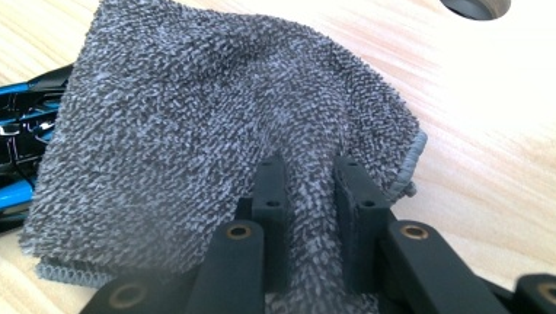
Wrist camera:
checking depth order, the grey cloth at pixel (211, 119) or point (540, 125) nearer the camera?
The grey cloth at pixel (211, 119) is closer to the camera.
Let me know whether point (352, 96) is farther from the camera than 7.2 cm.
Yes.
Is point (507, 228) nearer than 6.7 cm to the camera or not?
No.
